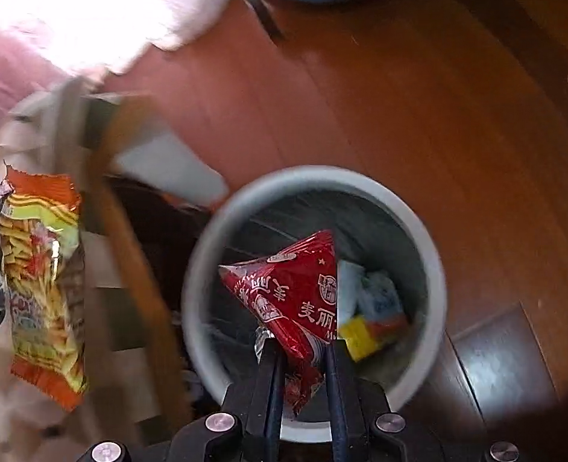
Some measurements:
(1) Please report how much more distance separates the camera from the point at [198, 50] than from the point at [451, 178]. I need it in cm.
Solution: about 32.0 cm
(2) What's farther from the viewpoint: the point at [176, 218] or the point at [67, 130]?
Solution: the point at [176, 218]
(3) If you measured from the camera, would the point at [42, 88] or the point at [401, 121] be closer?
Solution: the point at [401, 121]
